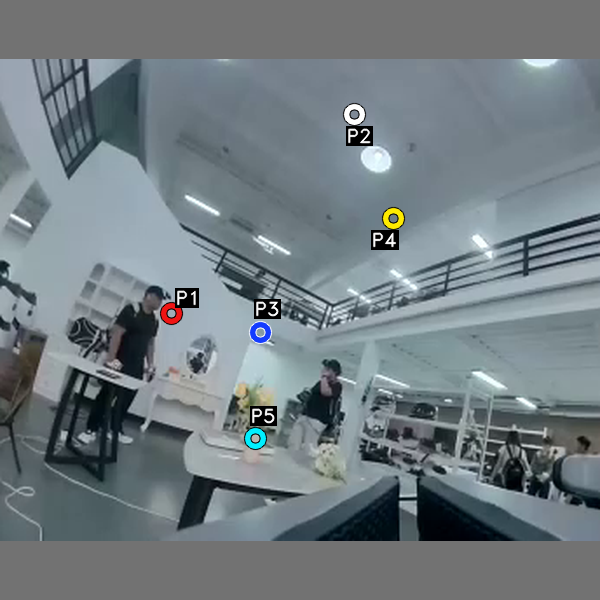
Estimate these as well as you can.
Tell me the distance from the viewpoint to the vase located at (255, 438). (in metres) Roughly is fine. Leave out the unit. 0.9
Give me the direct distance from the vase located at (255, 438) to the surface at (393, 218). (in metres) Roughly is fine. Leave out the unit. 6.3
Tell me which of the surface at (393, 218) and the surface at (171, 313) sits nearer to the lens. surface at (171, 313)
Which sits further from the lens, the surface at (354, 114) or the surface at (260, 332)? surface at (260, 332)
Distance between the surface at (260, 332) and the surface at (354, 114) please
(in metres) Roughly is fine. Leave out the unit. 4.8
